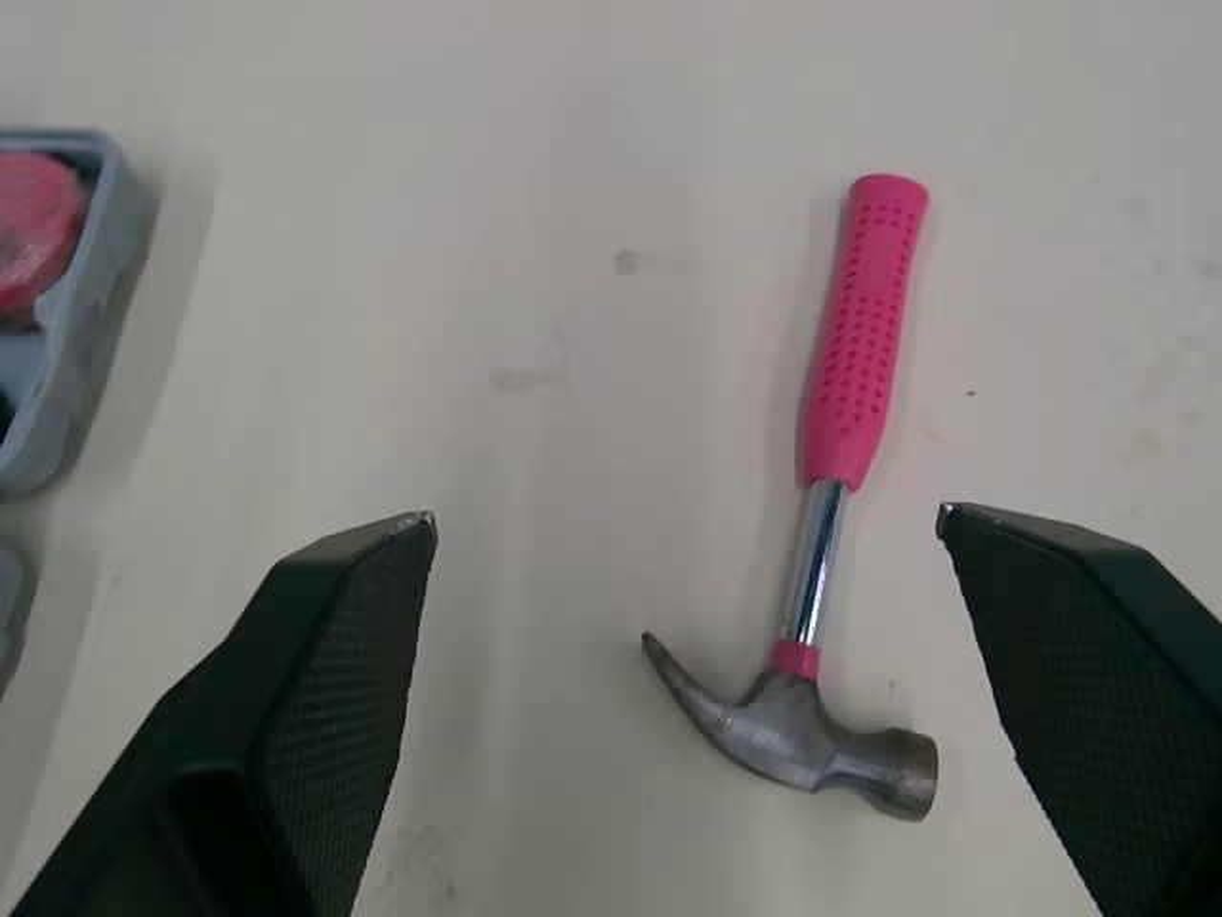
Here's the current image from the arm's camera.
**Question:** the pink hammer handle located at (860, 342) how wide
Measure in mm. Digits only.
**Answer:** 22

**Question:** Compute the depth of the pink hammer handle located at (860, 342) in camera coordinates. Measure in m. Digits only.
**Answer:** 0.221

